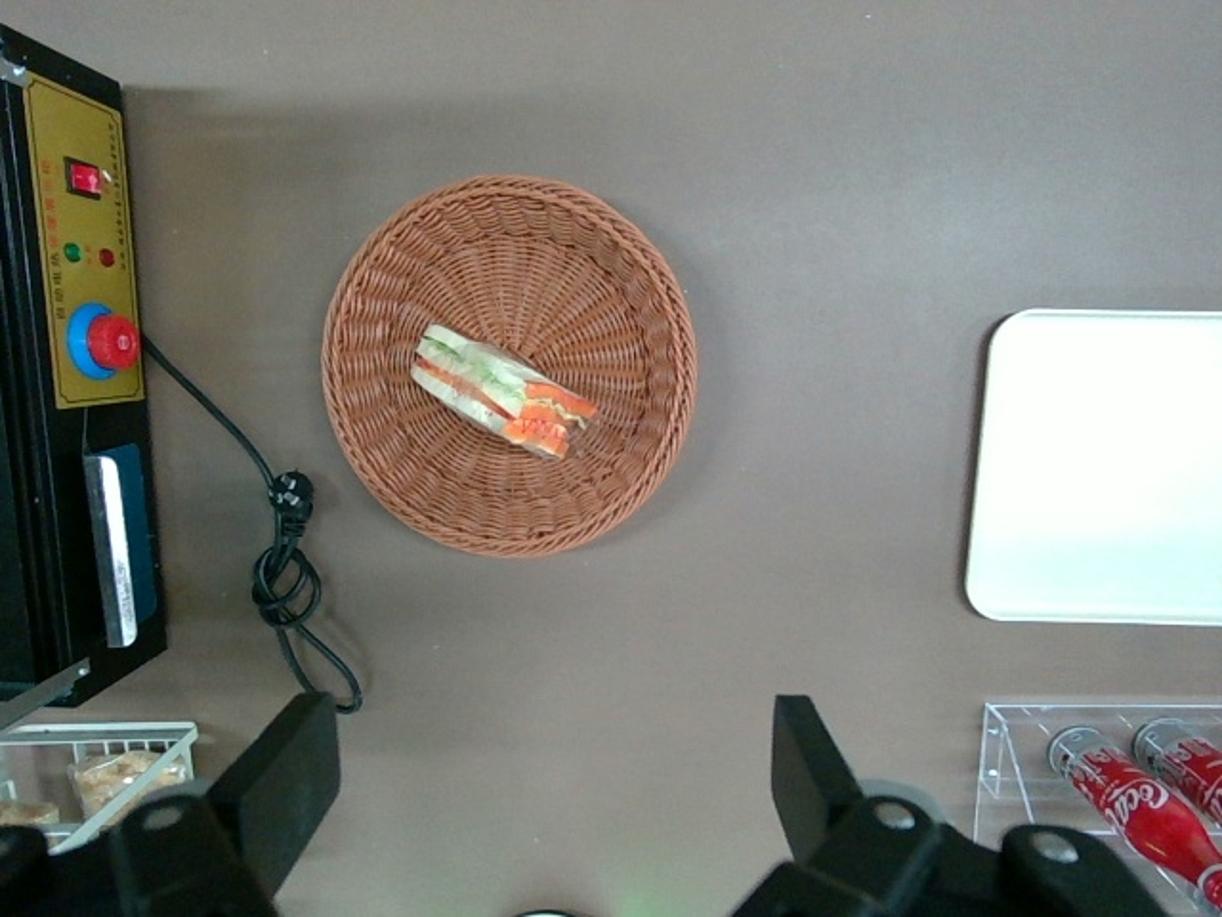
- To fill a windowsill from end to end, which would you need a greater number of, the sandwich or the round reddish-brown basket seen at 573,270?
= the sandwich
- Which way should the black control box seen at 79,342 slide to reach the farther side edge of the photo, left or right?
= right
